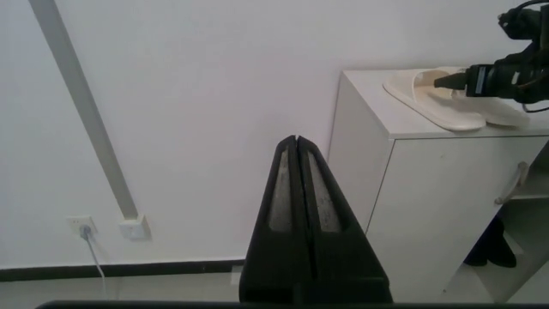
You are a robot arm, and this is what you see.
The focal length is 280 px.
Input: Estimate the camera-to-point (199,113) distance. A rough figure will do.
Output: About 28 inches.
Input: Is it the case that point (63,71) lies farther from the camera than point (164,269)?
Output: Nope.
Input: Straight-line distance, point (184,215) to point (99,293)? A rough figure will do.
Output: About 19 inches.
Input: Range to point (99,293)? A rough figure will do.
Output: About 40 inches.
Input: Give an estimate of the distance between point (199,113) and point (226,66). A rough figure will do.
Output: About 6 inches.
